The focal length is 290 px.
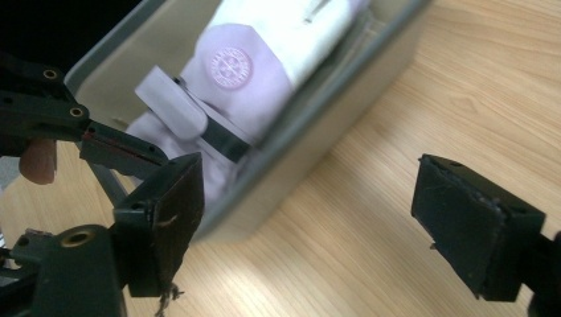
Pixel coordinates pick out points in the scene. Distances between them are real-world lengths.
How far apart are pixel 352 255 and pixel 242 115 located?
0.424 ft

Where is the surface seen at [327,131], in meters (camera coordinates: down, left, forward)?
(-0.019, -0.034, 0.204)

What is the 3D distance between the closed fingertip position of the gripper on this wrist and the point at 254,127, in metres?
0.096

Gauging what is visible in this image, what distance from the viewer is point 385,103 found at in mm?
245

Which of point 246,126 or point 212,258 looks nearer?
point 246,126

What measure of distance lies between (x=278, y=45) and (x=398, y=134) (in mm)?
118

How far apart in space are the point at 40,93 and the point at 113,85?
0.465 ft

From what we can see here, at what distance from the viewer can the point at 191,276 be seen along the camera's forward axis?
0.237m

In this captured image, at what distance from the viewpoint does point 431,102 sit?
23.5cm

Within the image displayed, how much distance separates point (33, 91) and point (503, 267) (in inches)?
7.21

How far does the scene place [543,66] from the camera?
22.1 centimetres

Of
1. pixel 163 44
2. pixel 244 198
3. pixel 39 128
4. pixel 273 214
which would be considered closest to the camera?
pixel 39 128

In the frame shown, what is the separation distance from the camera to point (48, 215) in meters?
0.298

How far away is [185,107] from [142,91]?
0.134 feet

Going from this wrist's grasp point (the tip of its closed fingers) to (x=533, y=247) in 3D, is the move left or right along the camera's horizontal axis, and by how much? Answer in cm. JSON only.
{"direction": "right", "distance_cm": 4.8}

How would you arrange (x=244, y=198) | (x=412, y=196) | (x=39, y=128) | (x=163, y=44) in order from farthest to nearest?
(x=163, y=44) > (x=412, y=196) > (x=244, y=198) > (x=39, y=128)

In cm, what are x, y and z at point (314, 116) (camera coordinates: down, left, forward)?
(-2.4, -1.9, 16.4)

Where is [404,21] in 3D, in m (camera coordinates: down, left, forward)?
(-0.081, -0.074, 0.170)

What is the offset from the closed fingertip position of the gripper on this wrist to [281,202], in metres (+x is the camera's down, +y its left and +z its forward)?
(0.030, 0.008, 0.126)

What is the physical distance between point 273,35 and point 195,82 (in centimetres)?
6.6

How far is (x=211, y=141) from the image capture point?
19.3 cm

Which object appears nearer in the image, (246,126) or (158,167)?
(158,167)

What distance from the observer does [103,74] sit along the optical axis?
0.251m

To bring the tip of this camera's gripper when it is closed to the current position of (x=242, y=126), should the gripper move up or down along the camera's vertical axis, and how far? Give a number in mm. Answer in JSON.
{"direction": "up", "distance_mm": 29}

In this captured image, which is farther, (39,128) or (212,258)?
(212,258)

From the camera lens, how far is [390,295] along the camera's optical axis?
194mm

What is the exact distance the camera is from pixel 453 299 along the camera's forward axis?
0.184m
